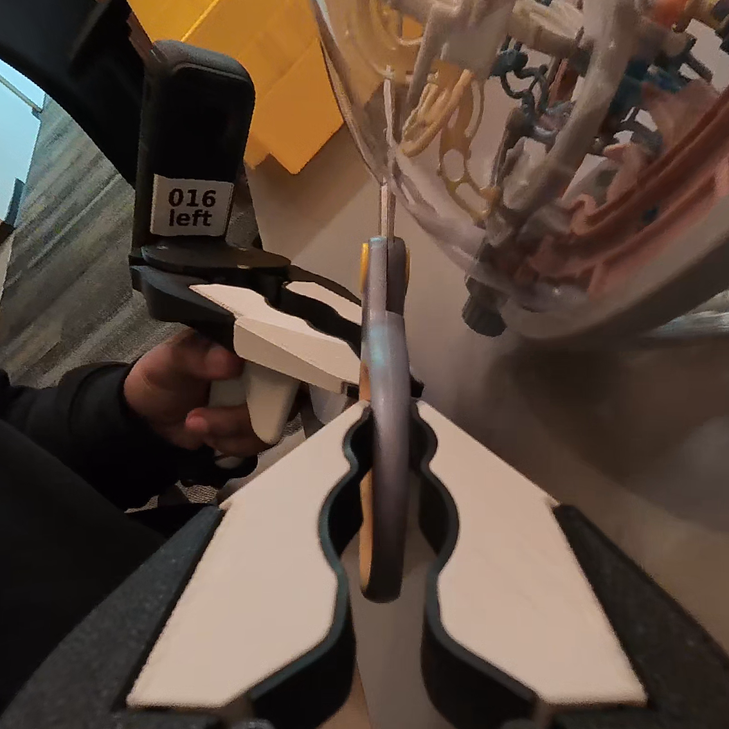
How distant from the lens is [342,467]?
0.105 meters

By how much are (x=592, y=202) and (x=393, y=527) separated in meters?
0.084

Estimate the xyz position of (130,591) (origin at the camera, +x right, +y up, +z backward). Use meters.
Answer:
(-0.035, -0.035, -0.076)

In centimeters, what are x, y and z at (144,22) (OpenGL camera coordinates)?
(-17.6, 26.8, -49.8)

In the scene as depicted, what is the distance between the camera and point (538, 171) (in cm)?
11.6

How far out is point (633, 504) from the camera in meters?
0.167

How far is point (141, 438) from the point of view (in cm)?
33.3

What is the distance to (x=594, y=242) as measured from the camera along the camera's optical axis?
4.55 inches

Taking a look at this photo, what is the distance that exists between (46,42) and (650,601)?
130.3 centimetres

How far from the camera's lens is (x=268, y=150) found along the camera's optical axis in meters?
0.393

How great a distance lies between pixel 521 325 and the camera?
0.513 feet

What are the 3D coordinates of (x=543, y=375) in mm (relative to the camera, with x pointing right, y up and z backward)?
(75, -7, -214)

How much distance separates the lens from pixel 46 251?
3.316 metres

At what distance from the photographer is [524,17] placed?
10.3 cm
